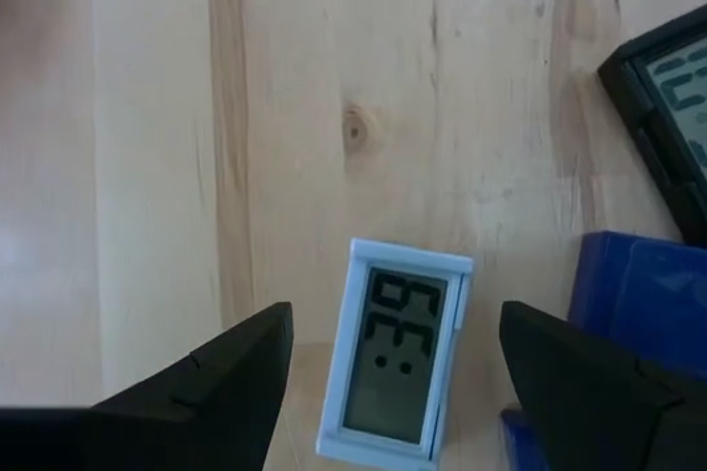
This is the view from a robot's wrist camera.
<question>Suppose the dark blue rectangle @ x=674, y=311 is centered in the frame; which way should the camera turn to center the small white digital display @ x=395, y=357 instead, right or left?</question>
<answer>left</answer>
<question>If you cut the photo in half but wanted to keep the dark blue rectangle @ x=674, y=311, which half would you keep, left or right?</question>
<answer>right</answer>
